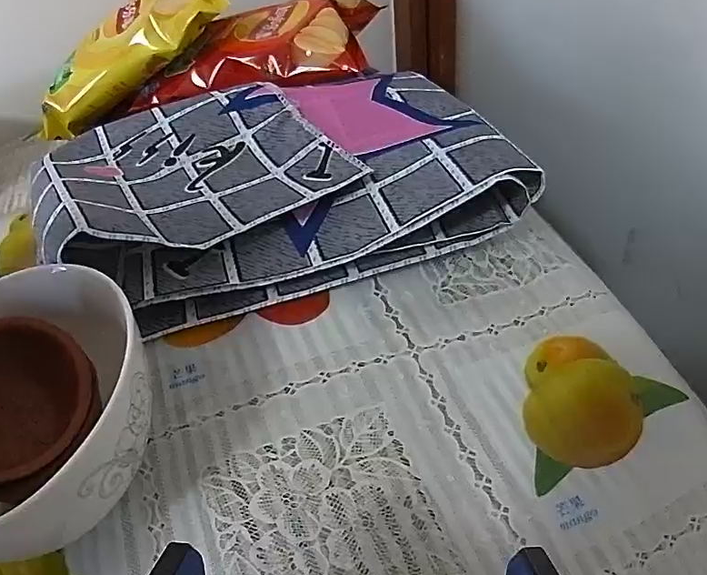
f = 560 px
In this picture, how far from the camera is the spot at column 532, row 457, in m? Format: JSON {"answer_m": 0.200}
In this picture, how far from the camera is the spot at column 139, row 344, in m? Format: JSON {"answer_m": 0.183}
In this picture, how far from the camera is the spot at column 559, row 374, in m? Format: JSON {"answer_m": 0.228}
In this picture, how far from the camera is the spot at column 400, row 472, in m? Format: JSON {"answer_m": 0.200}
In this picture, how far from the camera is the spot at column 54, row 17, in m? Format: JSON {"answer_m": 0.454}
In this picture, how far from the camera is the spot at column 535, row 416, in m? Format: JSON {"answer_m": 0.214}
